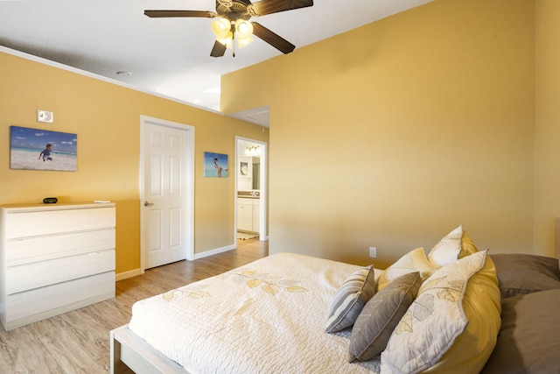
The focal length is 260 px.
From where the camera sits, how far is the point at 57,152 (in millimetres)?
2666

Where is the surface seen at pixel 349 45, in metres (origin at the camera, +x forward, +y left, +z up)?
(3.10, -0.84, 1.71)

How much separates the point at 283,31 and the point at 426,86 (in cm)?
173

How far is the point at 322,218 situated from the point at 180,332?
7.67 feet

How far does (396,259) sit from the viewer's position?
9.05 ft

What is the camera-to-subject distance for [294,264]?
80.4 inches

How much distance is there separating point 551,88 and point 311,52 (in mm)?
2390

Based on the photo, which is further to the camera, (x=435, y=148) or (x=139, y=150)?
(x=139, y=150)

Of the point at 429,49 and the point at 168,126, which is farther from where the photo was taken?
the point at 168,126

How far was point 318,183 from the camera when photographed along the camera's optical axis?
3.29 meters

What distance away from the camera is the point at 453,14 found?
8.17 ft

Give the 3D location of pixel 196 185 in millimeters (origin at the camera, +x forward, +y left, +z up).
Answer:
(4082, 1331, 28)

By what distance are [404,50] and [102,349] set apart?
3.83m

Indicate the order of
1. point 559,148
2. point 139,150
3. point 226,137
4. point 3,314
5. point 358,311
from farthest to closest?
point 226,137 → point 139,150 → point 3,314 → point 559,148 → point 358,311

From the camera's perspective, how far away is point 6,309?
6.87ft

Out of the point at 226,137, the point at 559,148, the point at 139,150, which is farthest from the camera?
the point at 226,137

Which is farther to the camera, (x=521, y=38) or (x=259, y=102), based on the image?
(x=259, y=102)

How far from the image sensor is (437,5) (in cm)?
257

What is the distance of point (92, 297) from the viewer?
2.55m

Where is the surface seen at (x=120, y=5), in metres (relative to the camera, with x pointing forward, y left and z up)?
(2.52, 1.57, 1.78)

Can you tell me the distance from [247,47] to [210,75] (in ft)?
3.56

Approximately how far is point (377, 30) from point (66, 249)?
391 centimetres

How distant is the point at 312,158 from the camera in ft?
11.0
